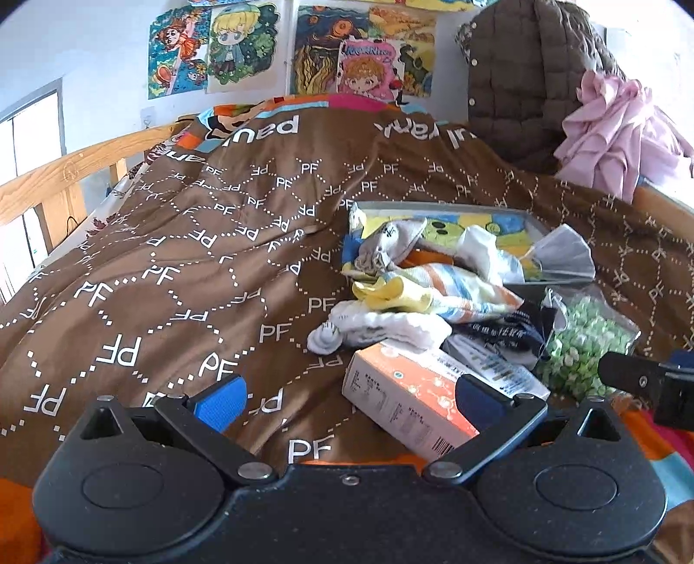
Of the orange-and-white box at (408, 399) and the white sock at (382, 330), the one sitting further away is the white sock.
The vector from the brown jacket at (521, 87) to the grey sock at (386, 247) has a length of 75.8 centimeters.
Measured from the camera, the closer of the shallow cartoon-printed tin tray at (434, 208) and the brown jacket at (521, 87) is the shallow cartoon-printed tin tray.
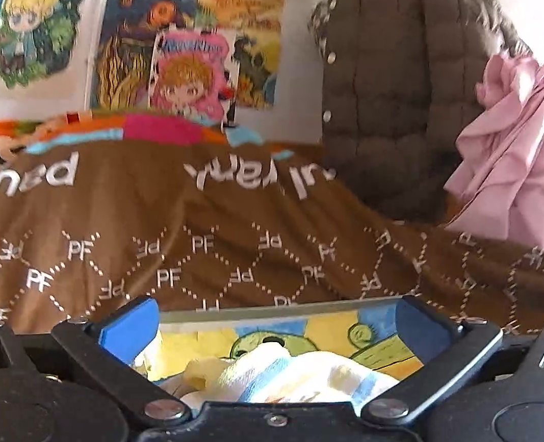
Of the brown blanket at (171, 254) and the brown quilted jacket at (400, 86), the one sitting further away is the brown quilted jacket.
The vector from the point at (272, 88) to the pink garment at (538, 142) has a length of 77.7 centimeters.
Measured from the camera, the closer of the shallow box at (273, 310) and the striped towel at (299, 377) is the striped towel.
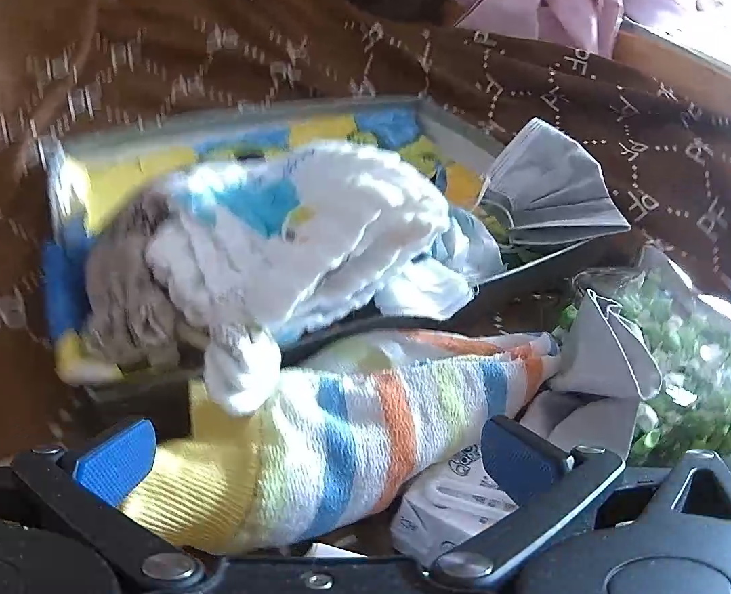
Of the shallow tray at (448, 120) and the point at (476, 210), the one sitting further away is the shallow tray at (448, 120).
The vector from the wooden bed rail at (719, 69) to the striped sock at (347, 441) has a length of 60.3 centimeters.
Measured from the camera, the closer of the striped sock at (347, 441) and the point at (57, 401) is the striped sock at (347, 441).
